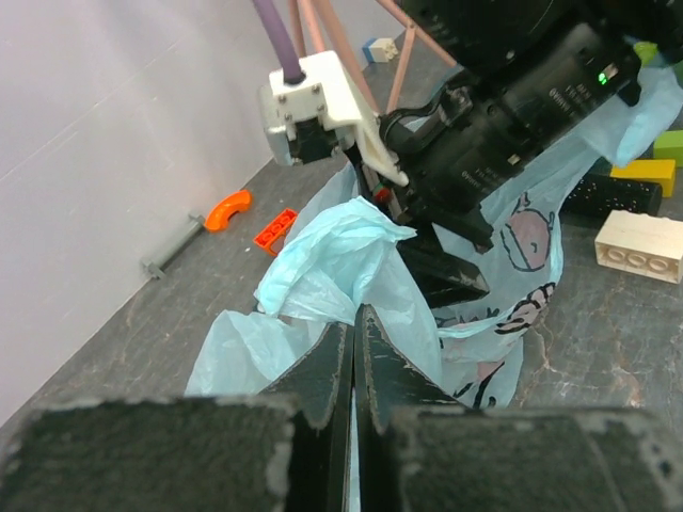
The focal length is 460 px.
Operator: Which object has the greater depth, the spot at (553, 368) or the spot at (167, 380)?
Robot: The spot at (167, 380).
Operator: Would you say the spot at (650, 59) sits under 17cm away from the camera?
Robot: Nope.
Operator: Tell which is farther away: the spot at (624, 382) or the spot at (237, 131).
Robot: The spot at (237, 131).
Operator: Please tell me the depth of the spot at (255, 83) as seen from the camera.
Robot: About 78cm.
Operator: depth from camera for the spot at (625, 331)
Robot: About 35cm.
